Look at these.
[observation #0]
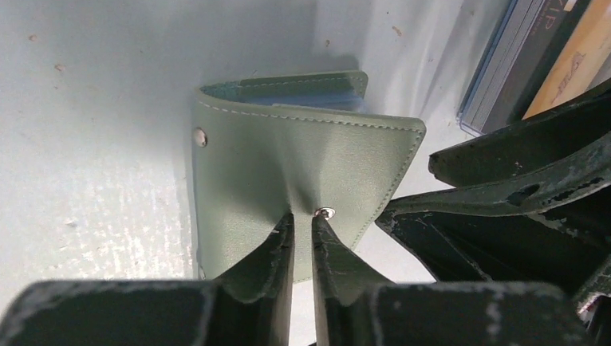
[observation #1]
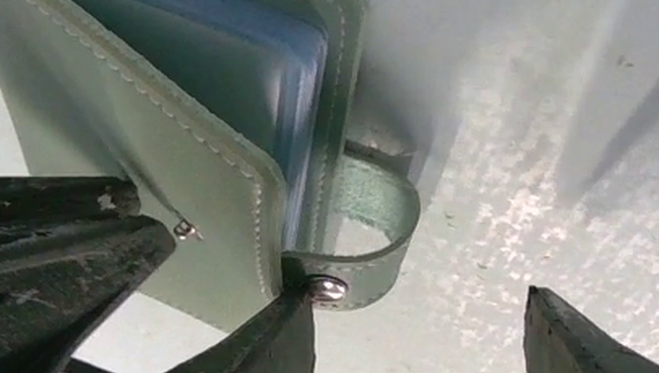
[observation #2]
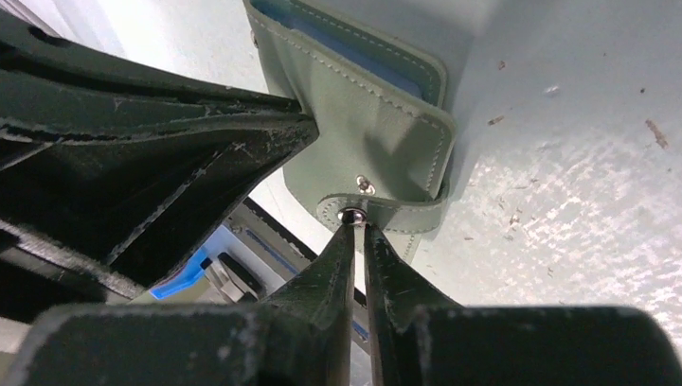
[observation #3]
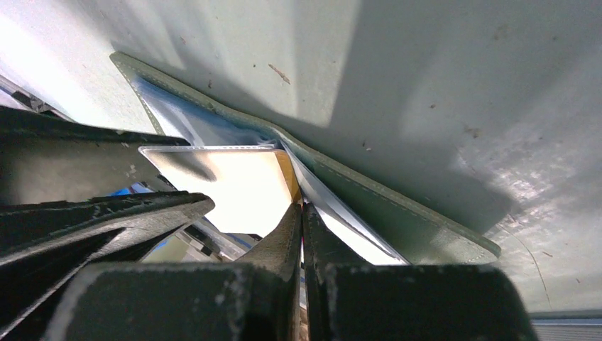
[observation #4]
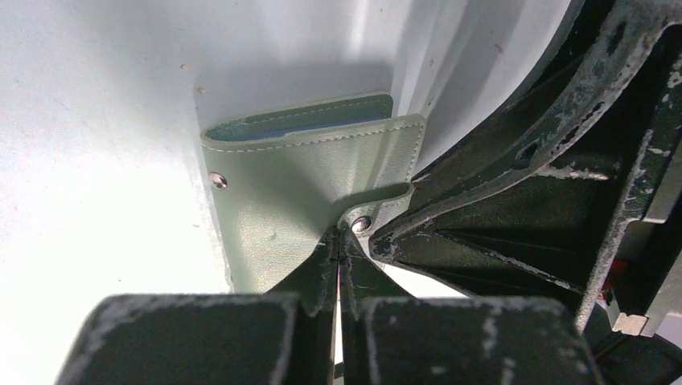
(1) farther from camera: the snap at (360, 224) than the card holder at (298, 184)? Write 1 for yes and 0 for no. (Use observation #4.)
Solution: 1
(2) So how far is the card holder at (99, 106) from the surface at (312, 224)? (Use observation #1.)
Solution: The distance is about 0.049 metres.
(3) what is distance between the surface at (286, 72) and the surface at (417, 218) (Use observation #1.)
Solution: I get 0.047 metres.
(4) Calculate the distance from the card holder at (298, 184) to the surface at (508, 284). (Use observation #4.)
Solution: Just about 0.086 metres.
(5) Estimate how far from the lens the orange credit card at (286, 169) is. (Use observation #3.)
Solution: Estimated at 0.120 metres.
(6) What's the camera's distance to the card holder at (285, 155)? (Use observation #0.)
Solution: 0.124 metres.
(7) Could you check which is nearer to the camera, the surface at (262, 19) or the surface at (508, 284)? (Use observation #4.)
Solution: That's the surface at (262, 19).
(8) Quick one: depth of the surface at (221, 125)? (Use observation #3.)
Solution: Around 0.117 metres.
